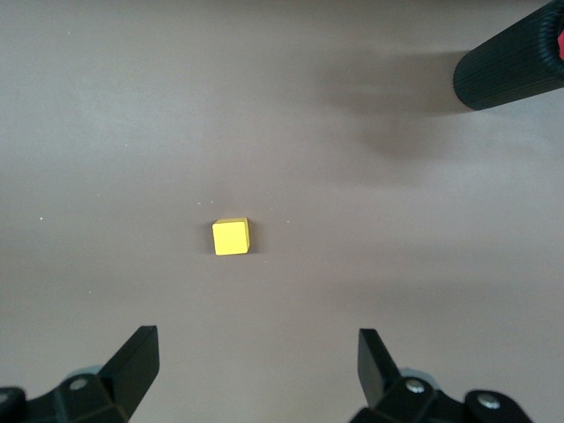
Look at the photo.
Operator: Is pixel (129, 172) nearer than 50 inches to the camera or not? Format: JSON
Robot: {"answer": true}
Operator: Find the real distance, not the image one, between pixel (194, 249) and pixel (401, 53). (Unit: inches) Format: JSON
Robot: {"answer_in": 18.3}
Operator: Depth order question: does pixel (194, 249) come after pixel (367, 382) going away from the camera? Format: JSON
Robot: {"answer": true}
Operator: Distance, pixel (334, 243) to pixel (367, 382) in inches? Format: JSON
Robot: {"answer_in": 18.0}
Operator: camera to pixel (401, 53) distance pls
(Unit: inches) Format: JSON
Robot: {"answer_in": 21.3}
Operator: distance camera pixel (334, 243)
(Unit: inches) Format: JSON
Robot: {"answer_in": 22.9}
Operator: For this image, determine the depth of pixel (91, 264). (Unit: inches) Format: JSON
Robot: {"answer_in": 22.8}
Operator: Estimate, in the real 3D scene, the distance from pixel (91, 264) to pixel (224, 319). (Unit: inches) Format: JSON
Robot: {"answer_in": 9.7}
